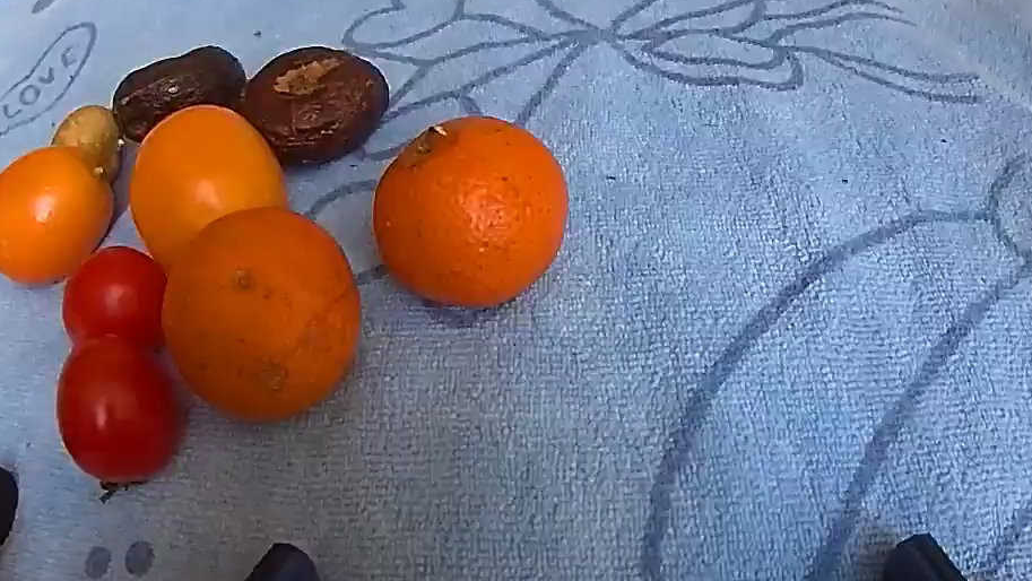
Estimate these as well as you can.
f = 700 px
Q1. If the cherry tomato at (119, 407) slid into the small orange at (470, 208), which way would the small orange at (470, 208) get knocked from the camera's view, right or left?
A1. Right

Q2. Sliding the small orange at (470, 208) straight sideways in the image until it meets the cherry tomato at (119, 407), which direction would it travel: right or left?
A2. Left

